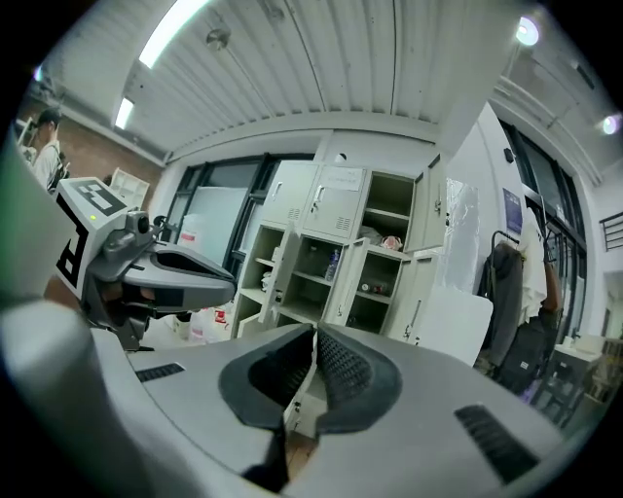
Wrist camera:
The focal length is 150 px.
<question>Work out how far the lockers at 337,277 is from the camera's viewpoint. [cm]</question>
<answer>73.9</answer>
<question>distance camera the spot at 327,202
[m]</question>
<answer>0.812</answer>
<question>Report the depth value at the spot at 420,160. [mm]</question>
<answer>1139</answer>
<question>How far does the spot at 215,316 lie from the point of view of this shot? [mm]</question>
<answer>1243</answer>
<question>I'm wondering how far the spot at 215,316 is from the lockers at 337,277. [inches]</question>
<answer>52.0</answer>
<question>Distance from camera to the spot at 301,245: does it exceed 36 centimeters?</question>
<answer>Yes</answer>
